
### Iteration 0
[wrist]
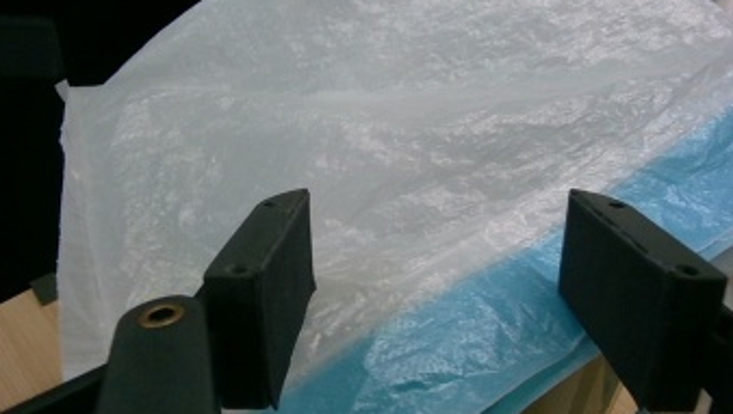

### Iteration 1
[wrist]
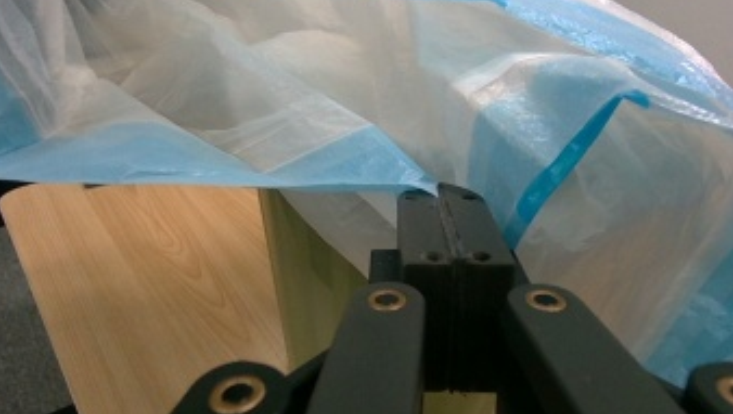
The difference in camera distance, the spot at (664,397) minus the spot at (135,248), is -35.4 cm.
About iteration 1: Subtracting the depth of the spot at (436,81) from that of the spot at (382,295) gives -6.9 cm.
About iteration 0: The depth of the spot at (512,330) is 9.8 cm.
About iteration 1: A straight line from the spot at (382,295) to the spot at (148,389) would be 27.4 cm long.
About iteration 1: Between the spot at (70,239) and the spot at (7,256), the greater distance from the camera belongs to the spot at (7,256).
